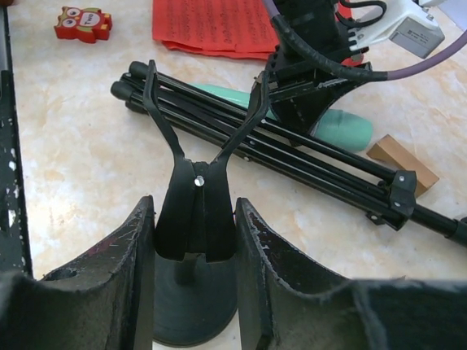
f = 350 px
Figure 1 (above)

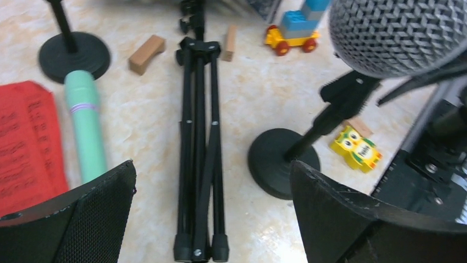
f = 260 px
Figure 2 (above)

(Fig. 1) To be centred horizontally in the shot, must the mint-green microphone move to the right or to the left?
Left.
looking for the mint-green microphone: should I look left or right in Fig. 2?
Left.
